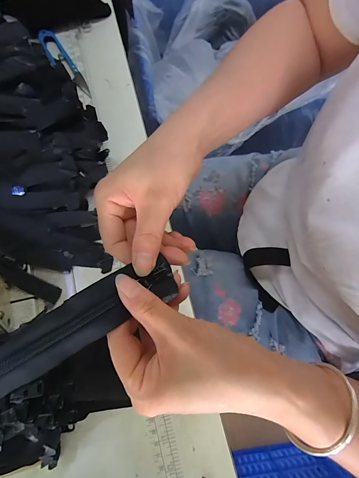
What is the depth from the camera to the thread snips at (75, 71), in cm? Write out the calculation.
Opposite edges: (43, 29), (90, 98)
Physical size across the line of sight ≈ 10.7 cm
Size in the image = √((90 − 43)² + (98 − 29)²) = 83 px
Focal length ≈ 280 px
Distance from the camera = focal length × physical size ÷ size in the image = 280 × 10.7 ÷ 83 = 36.1 cm
